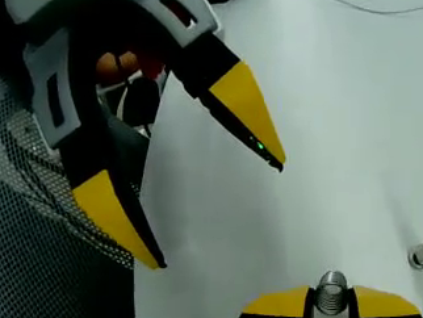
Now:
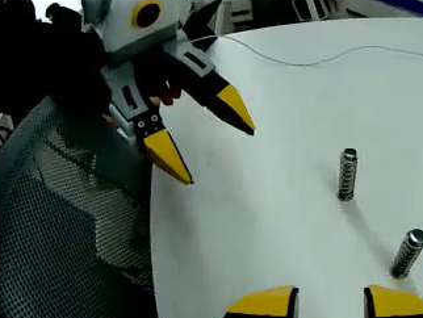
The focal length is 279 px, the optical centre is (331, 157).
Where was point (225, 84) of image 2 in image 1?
[230, 62]
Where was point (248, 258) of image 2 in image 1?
out of view
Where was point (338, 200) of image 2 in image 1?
[410, 268]
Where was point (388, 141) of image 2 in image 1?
out of view
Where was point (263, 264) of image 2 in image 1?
out of view
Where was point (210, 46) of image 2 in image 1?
out of view
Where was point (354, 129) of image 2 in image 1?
out of view
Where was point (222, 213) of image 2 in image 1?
[231, 261]
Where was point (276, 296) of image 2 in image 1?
on the gripper
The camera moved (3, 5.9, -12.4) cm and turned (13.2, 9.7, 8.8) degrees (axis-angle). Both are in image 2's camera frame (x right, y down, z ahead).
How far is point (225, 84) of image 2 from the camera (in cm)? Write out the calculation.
In image 1: (230, 62)
Lens distortion: too large to triangulate
Estimated depth: about 23.0 cm
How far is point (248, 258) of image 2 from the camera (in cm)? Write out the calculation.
In image 1: out of view, so can't triangulate
Estimated depth: about 22.4 cm
